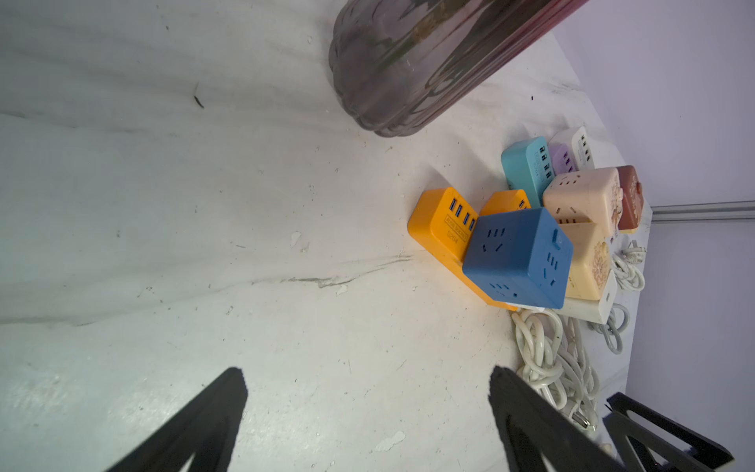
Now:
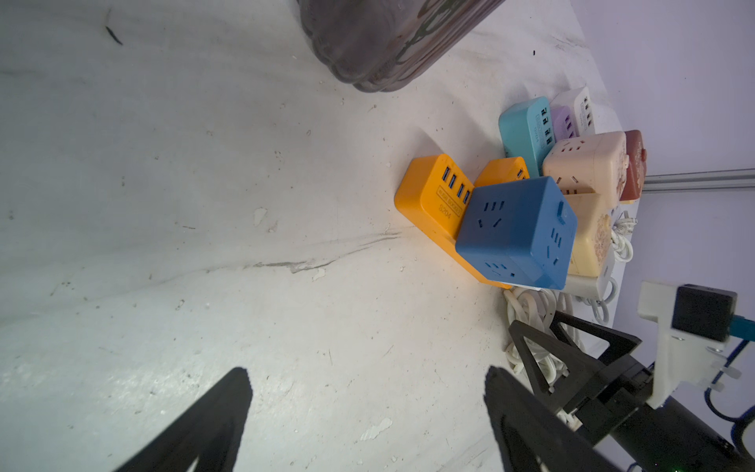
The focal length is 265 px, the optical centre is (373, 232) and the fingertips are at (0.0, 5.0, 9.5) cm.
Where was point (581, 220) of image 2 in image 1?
[577, 246]
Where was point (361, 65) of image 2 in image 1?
[382, 116]
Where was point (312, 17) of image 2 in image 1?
[344, 83]
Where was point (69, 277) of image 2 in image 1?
[151, 283]
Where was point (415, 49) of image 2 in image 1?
[429, 102]
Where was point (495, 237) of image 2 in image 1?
[497, 260]
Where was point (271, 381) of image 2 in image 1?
[298, 384]
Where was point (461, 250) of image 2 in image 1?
[468, 272]
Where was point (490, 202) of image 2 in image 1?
[492, 229]
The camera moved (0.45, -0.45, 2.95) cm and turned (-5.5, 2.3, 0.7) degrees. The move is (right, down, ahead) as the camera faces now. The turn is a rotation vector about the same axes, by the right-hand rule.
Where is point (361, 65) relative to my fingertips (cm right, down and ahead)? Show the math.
Match in image 1: (382, 116)
Lens distortion: small
With the camera's turn undone = (382, 116) rotated by (5.5, -2.3, -0.7) degrees = (370, 84)
Disparity in y = 84 - 65 = 19 px
Pixels from centre = 84 - 232 = -148 px
Depth = (focal length · move down - pixels from centre · move ahead) / disparity = (265 · (-0.45) - (-148) · 2.95) / 19 = (-119.25 - (-436.6)) / 19 = 317.35 / 19 = 16.7 cm
Right of the camera ≈ -0.8 cm
Down from the camera ≈ -9.9 cm
From the fingertips = (right, down, depth) - fingertips = (-0.8, -9.9, 16.7) - (0.0, 5.0, 9.5) = (-0.8, -14.9, 7.2) cm
Between the fingers? no
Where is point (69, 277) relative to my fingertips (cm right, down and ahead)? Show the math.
Match in image 1: (151, 283)
Lens distortion: small
With the camera's turn undone = (151, 283) rotated by (5.5, -2.3, -0.7) degrees = (136, 261)
Disparity in x = 136 - 69 = 67 px
Pixels from centre = 136 - 373 = -237 px
Depth = (focal length · move right - pixels from centre · move ahead) / disparity = (265 · 0.45 - (-237) · 2.95) / 67 = (119.25 - (-699.15)) / 67 = 818.4 / 67 = 12.2 cm
Right of the camera = (x - centre x) · depth / focal length = (69 - 373) · 12.2 / 265 = -14.0 cm
Down from the camera = (y - centre y) · depth / focal length = (277 - 232) · 12.2 / 265 = 2.1 cm
From the fingertips = (right, down, depth) - fingertips = (-14.0, 2.1, 12.2) - (0.0, 5.0, 9.5) = (-14.0, -2.9, 2.7) cm
Between the fingers? no
